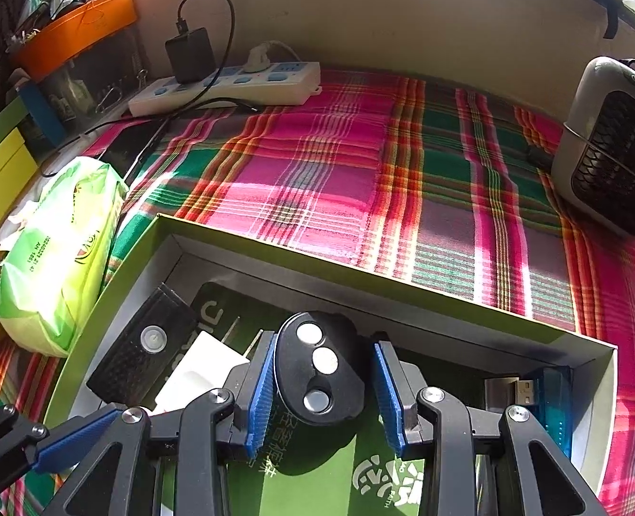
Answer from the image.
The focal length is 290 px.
Find any box. Give the pixel, then the depth in cm. Answer: (x=419, y=290), 10.5 centimetres
Locate a black remote with one point. Answer: (x=317, y=370)
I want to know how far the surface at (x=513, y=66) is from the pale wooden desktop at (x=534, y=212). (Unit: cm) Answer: There isn't a pale wooden desktop in this view.
